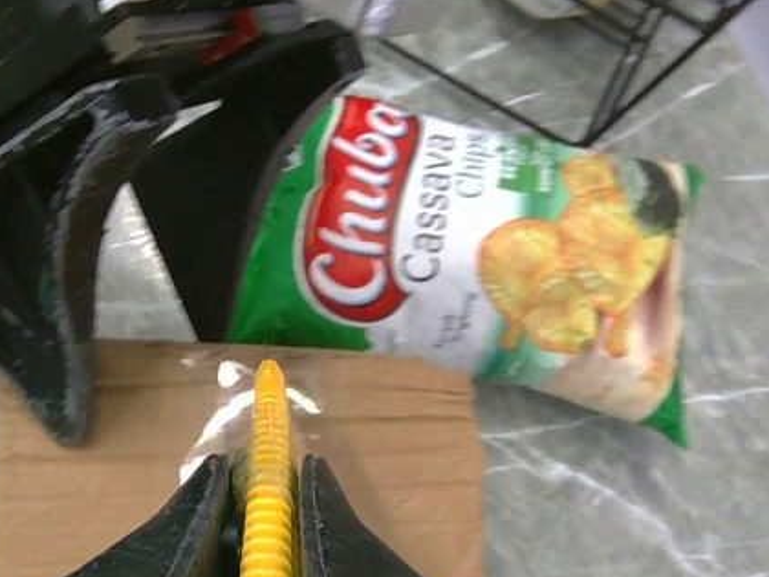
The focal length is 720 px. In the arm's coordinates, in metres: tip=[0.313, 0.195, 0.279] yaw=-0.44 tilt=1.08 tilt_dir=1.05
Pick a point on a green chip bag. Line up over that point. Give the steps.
Green chip bag: at (506, 259)
Spot straight below the gripper: (264, 473)
Error right in the image ≈ 0.142 m
Error up in the image ≈ 0.123 m
Image right, in the arm's axes = (cos(yaw), sin(yaw)) = (cos(-0.44), sin(-0.44)) = (0.905, -0.426)
Image up, in the arm's axes = (-sin(yaw), cos(yaw)) = (0.426, 0.905)
Move = error right × image right + error up × image up = 0.142 × (0.905, -0.426) + 0.123 × (0.426, 0.905) = (0.181, 0.051) m
Target = tip + move = (0.313, 0.195) + (0.181, 0.051) = (0.494, 0.246) m
Distance to move = √(0.181² + 0.051²) = 0.188 m
Lined up before moving (within 0.02 m)? 0.188 ≥ 0.02, so no
